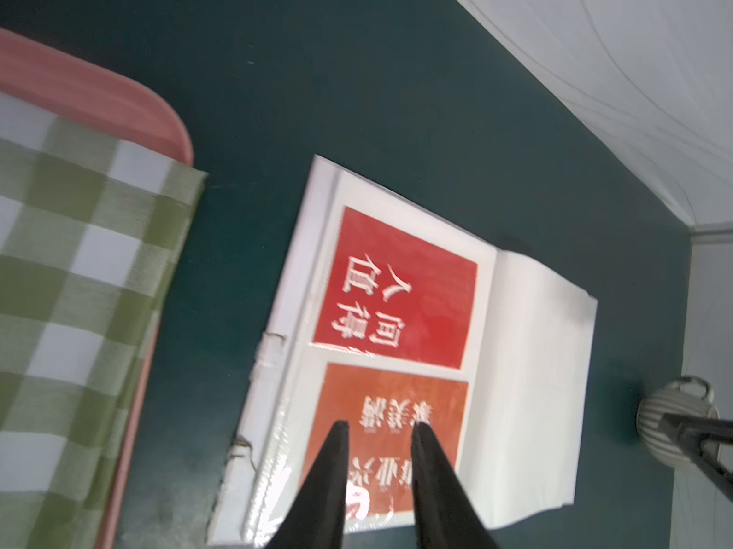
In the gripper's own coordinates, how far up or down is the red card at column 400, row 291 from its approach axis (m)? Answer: down 0.04 metres
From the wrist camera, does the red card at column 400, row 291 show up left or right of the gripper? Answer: right
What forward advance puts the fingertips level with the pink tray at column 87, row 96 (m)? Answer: about 0.11 metres
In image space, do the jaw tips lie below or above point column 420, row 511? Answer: above
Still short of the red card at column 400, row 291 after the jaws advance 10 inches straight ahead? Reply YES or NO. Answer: NO
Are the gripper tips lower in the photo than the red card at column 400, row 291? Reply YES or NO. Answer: YES
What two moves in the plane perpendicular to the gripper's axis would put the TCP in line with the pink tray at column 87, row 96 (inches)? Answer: left 6 inches / up 4 inches
